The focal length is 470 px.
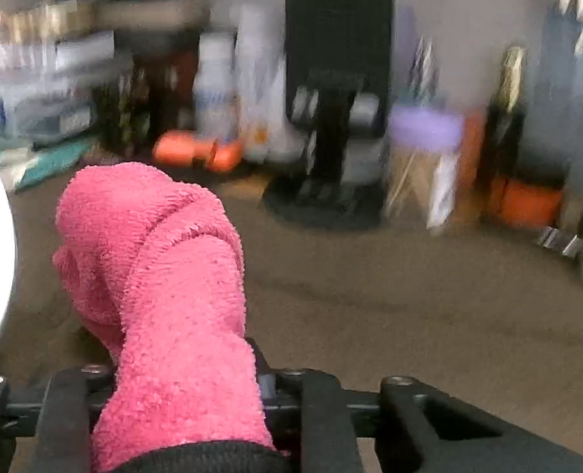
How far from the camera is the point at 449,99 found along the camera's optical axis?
38.9cm

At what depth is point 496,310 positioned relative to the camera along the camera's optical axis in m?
0.229

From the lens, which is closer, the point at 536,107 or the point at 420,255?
the point at 420,255

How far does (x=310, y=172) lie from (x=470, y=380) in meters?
0.173

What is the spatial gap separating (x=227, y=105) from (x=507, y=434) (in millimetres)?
365

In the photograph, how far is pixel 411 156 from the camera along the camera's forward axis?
0.903ft

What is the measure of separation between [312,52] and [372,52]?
38mm

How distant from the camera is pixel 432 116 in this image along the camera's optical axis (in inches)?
10.63

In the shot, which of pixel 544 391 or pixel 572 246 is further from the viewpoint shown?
pixel 572 246

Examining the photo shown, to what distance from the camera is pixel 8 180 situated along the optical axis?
32.1 centimetres

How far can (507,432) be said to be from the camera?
0.072 meters

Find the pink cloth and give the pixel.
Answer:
(162, 282)

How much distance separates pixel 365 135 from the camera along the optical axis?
29.4 cm

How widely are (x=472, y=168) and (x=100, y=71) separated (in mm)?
314

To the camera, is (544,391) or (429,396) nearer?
(429,396)

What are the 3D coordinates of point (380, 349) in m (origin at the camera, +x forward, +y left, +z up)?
(0.206, -0.040, -0.049)

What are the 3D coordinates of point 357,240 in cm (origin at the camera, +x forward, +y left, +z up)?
(28.8, -4.0, -0.2)

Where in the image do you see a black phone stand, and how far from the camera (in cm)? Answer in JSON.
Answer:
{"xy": [339, 89], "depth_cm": 28.3}

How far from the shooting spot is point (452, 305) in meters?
0.233
